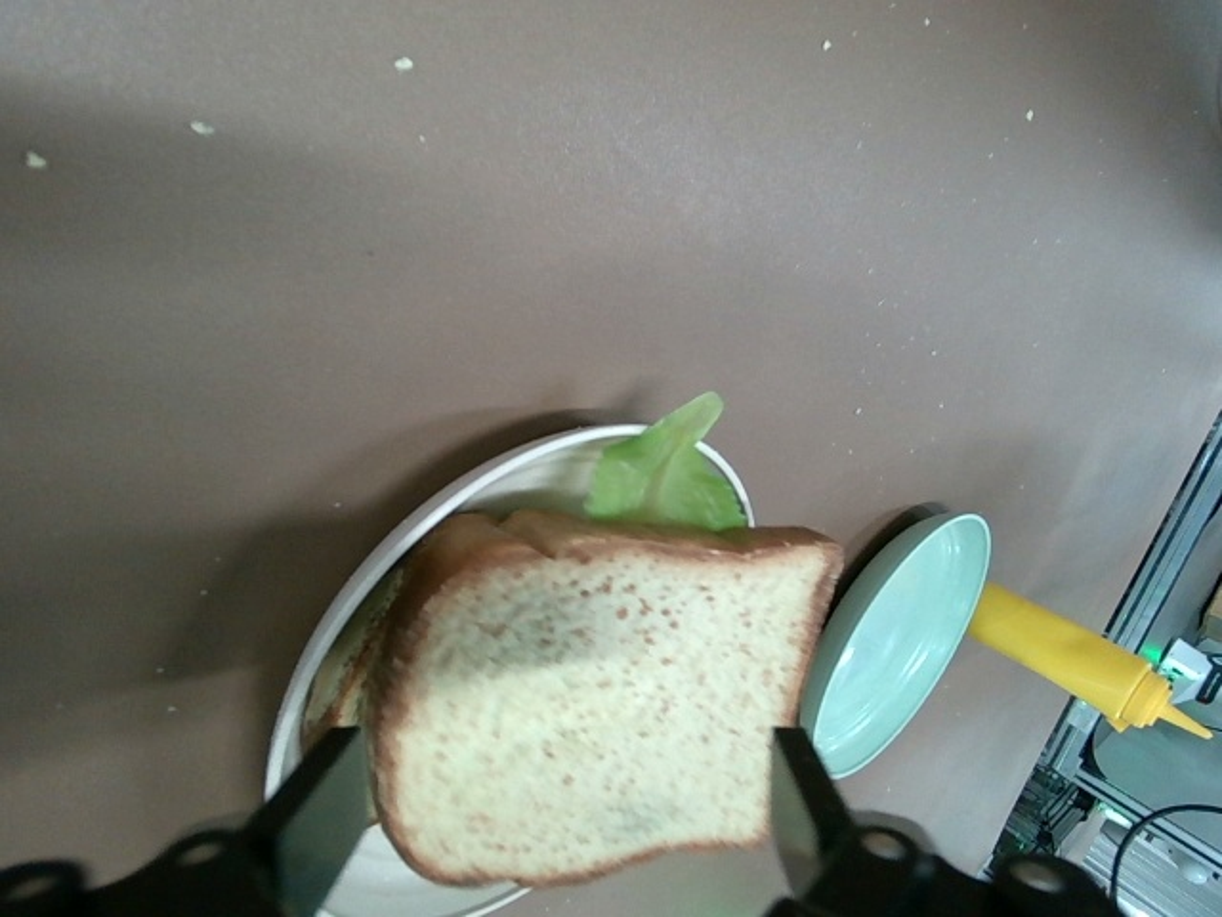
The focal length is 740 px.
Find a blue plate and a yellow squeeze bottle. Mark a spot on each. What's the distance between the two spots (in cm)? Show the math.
Blue plate: pixel (892, 635), depth ≈ 53.5 cm
Yellow squeeze bottle: pixel (1100, 673), depth ≈ 53.7 cm
Difference in the image plane ≈ 15.7 cm
Depth difference = 53.7 − 53.5 = 0.2 cm
Total distance = √(difference in the image plane² + depth difference²) = √(15.7² + 0.2²) = 15.7 cm
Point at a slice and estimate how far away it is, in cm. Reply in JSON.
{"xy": [583, 682], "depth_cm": 22.2}
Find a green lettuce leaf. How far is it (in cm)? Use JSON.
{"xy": [652, 478], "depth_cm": 25.5}
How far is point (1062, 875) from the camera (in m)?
0.096
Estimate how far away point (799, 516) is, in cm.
38.6
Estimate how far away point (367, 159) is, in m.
0.179
